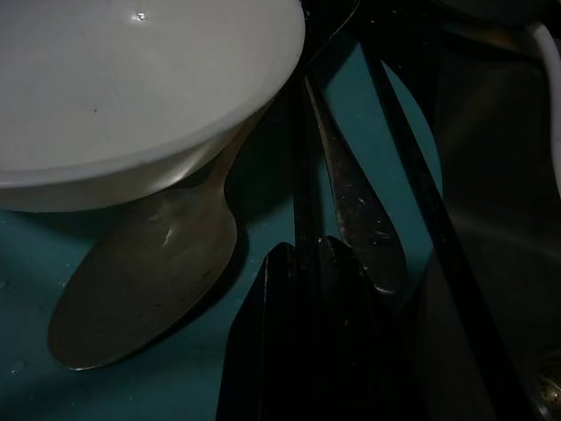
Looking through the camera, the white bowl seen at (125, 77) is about 6 inches away.
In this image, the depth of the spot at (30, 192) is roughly 3 inches.
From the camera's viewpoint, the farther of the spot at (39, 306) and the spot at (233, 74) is the spot at (233, 74).
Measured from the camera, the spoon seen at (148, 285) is 4 inches away.
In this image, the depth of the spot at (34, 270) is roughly 4 inches.
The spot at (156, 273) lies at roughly 4 inches from the camera.
